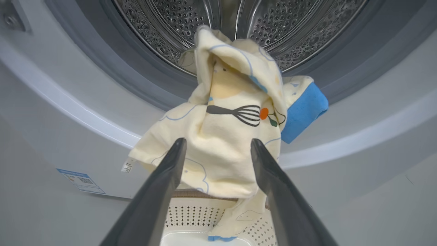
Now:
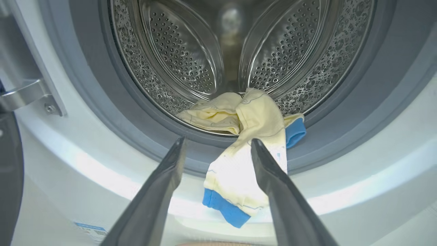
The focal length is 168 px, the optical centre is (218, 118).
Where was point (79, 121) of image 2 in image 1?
[46, 39]
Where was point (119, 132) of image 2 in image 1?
[94, 56]
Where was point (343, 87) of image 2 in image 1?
[356, 27]
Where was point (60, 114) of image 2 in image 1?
[23, 30]
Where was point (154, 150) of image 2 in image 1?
[137, 82]
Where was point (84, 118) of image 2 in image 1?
[51, 35]
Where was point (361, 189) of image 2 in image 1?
[356, 140]
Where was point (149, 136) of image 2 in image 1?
[130, 66]
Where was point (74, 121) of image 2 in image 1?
[40, 39]
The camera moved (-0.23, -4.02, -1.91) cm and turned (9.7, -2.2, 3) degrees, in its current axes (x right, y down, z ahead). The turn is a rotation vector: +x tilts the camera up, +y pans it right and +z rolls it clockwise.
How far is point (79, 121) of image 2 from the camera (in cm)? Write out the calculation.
Same point in image 1: (46, 39)
Lens distortion: too large to triangulate
Estimated depth ≈ 17.2 cm
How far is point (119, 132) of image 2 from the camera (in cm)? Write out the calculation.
Same point in image 1: (94, 56)
Lens distortion: small
With the camera's turn undone = (94, 56) rotated by (-9.7, 2.2, -3) degrees = (106, 94)
Disparity in y = 94 - 132 = -38 px
Pixels from centre = 94 - 118 = -24 px
Depth = (focal length * move down - pixels from centre * move ahead) / disparity = (168 * (-4.02) - (-24) * (-1.91)) / (-38) = (-675.36 - 45.84) / (-38) = -721.2 / (-38) = 19.0 cm
